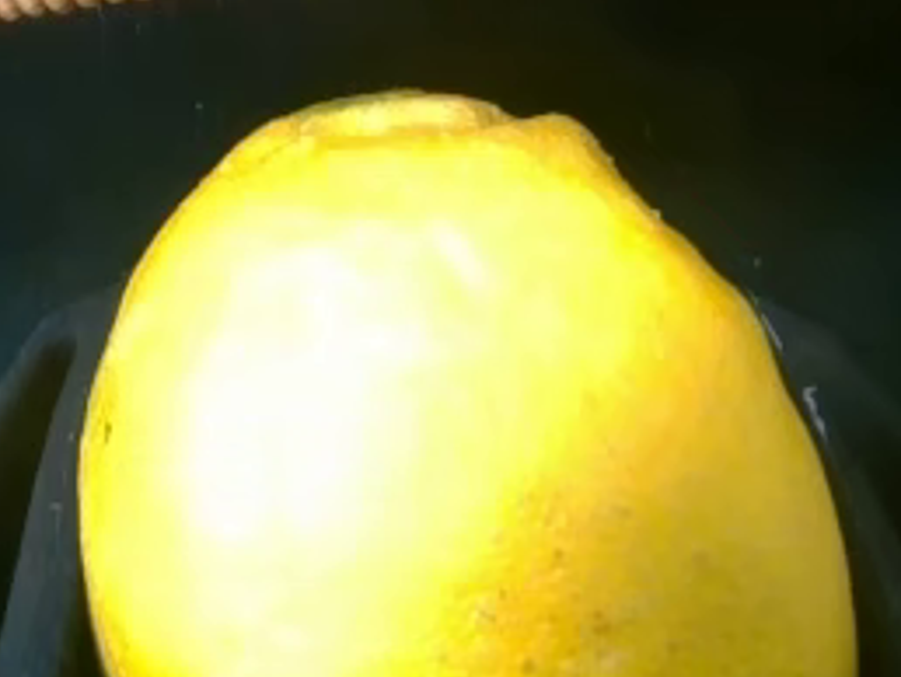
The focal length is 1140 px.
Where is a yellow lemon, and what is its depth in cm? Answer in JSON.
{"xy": [462, 525], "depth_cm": 7.6}
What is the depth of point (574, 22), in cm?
11.7
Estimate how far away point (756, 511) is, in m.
0.08
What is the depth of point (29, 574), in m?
0.09
